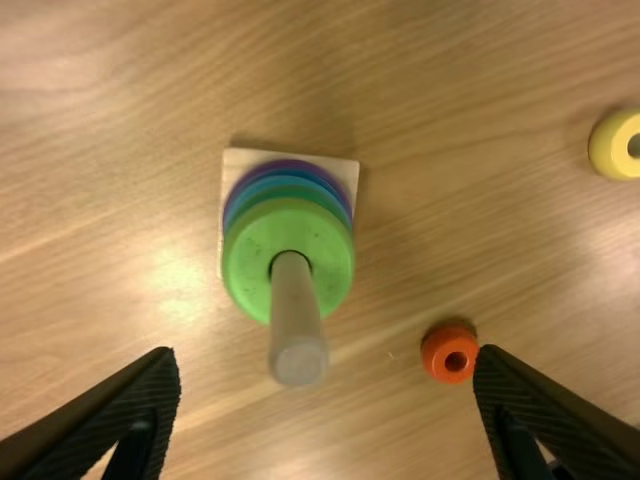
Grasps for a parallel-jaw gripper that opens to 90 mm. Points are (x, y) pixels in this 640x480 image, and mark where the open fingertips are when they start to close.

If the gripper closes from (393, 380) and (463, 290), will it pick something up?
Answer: No

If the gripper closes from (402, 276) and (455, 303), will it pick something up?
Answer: No

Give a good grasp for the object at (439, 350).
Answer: [[413, 335], [469, 357]]

